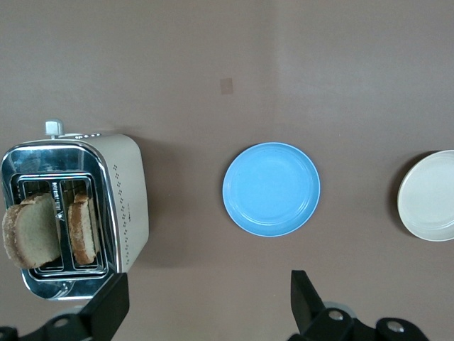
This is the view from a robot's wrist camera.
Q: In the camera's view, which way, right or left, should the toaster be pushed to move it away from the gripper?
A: Left.
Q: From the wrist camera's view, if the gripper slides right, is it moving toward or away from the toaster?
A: Away from.
